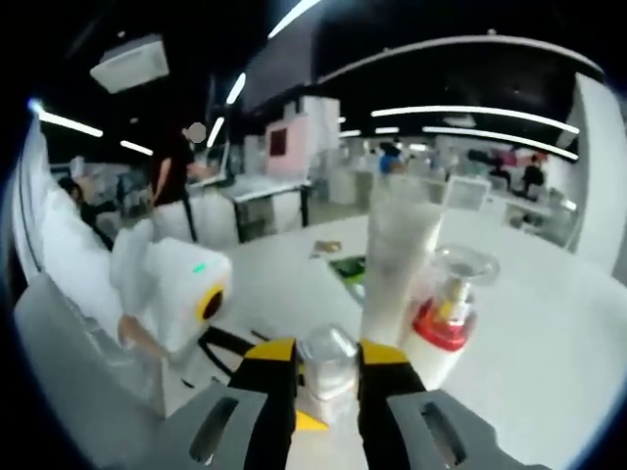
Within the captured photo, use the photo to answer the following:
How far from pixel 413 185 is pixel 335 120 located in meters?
2.319

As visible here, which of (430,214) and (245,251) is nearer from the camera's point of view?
(430,214)

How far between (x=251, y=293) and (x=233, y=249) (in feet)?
0.752

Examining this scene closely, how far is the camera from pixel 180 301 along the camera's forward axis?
3.47 inches

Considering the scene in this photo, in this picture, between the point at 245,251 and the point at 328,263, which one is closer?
the point at 328,263

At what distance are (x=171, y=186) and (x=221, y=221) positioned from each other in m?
0.543

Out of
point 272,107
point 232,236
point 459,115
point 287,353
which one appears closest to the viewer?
point 287,353

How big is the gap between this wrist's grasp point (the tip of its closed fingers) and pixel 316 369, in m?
0.039

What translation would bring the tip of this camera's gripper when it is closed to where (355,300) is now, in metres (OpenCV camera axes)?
(0.034, 0.031, 0.195)

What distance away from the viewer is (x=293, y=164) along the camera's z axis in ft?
2.334

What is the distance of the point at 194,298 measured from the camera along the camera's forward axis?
3.72 inches

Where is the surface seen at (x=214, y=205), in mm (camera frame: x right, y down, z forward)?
(-939, -338, 1533)

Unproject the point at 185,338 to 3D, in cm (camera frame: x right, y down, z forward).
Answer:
(-8.6, 5.6, 9.6)

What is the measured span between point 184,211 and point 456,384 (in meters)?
1.857

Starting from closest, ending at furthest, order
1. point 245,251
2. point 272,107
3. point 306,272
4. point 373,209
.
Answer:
1. point 373,209
2. point 306,272
3. point 245,251
4. point 272,107

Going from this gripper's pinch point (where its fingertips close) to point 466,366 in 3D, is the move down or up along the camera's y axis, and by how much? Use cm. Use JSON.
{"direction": "down", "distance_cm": 9.3}

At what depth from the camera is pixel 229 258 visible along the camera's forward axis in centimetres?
47.3

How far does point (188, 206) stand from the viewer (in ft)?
4.635

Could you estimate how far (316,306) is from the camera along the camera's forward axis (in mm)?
310

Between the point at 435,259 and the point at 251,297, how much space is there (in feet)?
1.003

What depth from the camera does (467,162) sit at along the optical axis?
2845 mm

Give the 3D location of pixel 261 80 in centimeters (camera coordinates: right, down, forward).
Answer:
(-26.5, -66.3, 61.2)

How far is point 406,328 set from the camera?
0.119 m

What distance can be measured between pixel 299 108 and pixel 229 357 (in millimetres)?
845

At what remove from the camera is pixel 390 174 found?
281.5 cm

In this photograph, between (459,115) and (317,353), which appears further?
(459,115)

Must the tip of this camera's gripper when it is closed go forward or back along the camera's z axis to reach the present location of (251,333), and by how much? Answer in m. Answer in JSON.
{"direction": "forward", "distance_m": 0.129}
